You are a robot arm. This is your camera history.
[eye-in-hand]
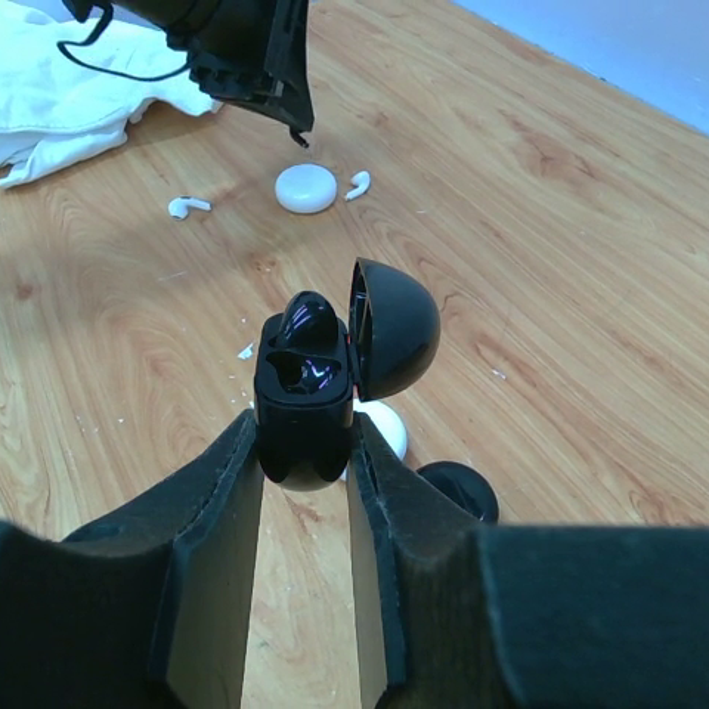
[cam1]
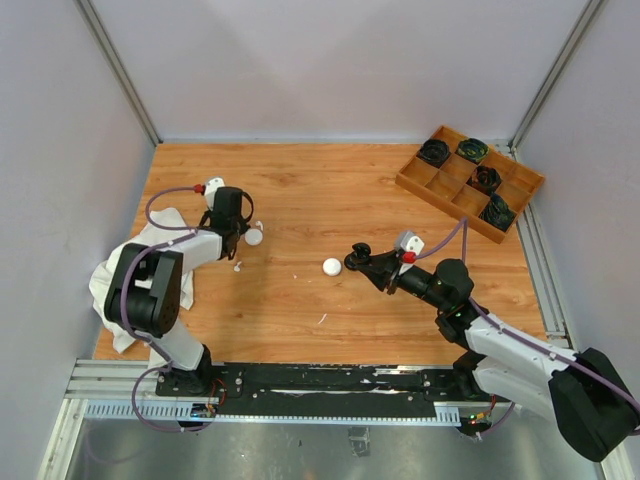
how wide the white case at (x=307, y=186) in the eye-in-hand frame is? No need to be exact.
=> 2 in.
